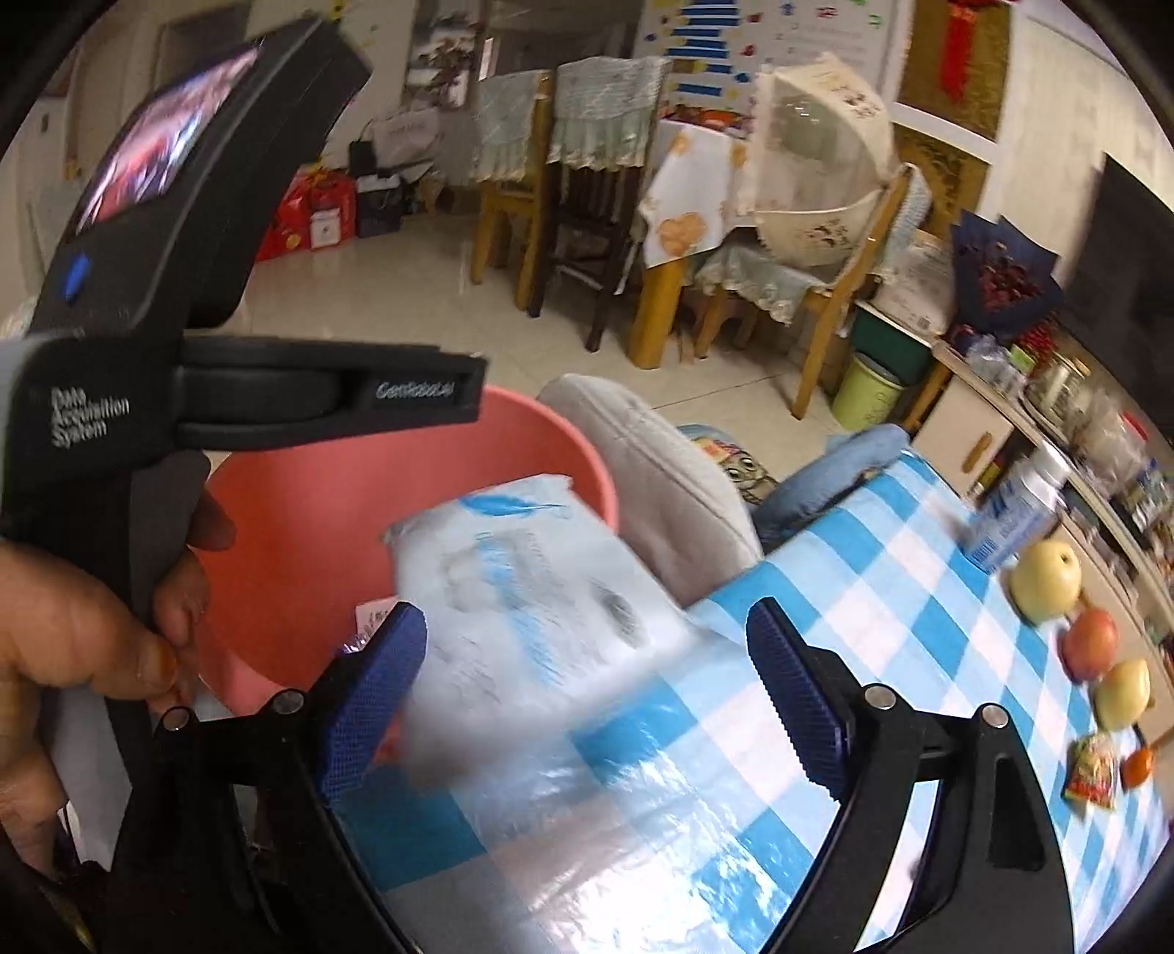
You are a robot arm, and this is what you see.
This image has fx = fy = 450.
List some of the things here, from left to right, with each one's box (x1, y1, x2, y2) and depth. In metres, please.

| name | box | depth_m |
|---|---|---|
| wooden chair | [470, 74, 554, 310] | 1.380 |
| wooden chair | [529, 165, 643, 352] | 1.190 |
| beige cushion | [538, 374, 763, 607] | 0.310 |
| wooden chair | [694, 167, 911, 420] | 1.120 |
| green trash bin | [831, 353, 903, 432] | 1.289 |

